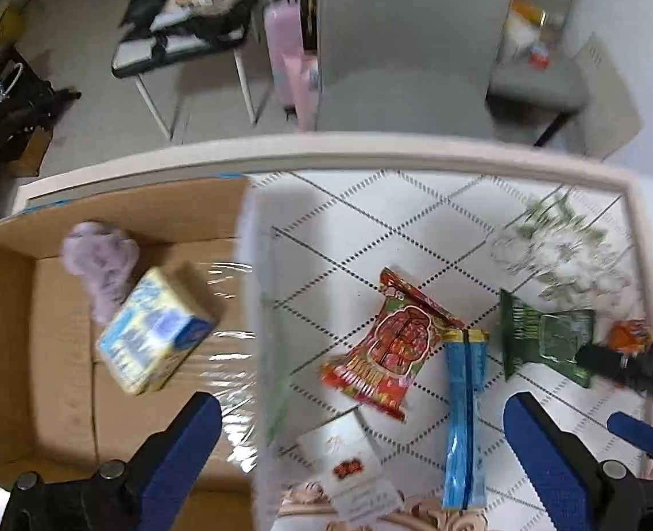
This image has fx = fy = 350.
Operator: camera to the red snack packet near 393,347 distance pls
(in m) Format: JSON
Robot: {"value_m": 0.281}
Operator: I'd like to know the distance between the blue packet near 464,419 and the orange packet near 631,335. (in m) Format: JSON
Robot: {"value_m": 0.210}
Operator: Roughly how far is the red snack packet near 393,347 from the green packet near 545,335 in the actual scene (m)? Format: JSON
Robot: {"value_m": 0.142}
